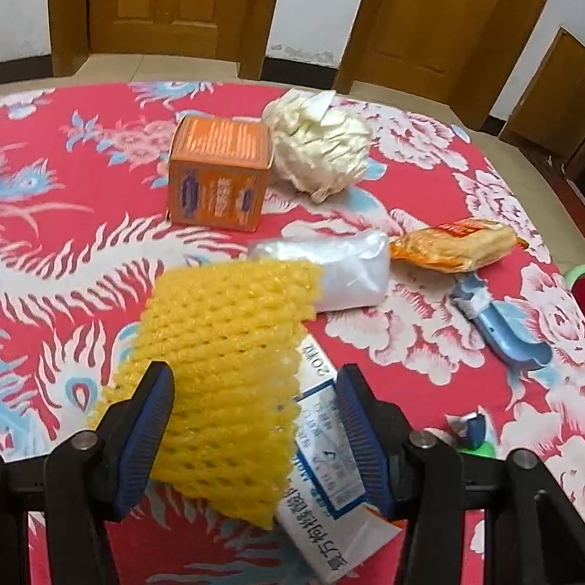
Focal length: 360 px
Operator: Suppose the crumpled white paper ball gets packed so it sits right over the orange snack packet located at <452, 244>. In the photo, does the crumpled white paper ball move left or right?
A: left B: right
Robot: B
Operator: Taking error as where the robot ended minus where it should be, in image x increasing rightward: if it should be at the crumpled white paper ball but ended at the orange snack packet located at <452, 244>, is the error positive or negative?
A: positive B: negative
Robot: A
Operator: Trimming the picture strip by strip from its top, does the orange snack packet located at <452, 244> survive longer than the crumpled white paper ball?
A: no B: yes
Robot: B
